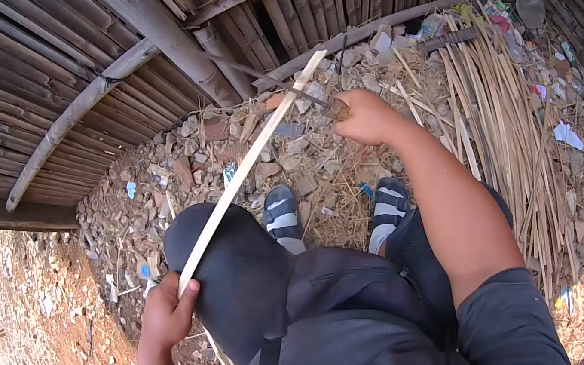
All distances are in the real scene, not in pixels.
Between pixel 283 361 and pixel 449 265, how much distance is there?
0.243 meters

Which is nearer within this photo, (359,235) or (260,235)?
(260,235)

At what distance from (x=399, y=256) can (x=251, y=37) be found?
25.65 inches

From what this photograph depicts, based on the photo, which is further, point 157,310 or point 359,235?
point 359,235

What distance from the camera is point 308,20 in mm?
682

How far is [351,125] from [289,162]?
0.425m

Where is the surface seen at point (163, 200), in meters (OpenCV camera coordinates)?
(-0.442, 0.055, 0.832)

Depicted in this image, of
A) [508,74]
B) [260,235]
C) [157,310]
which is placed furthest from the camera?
[508,74]

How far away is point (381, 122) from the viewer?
1.146ft

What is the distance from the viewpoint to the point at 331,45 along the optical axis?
75.5cm

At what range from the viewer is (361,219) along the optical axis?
696 mm

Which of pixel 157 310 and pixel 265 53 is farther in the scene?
pixel 265 53

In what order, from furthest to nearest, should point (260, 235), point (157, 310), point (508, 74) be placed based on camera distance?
point (508, 74) > point (260, 235) > point (157, 310)

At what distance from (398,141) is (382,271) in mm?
180

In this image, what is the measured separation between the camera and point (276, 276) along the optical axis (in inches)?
13.94

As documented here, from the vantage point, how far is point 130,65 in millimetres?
499

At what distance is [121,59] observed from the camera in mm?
486

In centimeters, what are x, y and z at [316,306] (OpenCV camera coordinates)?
(3.2, 16.5, 32.5)

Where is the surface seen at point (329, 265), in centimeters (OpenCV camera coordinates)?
(5.3, 11.8, 36.2)

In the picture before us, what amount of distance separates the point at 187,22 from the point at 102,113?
1.335 feet

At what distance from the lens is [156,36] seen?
1.533 ft

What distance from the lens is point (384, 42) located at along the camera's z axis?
764 millimetres

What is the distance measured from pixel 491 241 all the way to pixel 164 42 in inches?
27.36
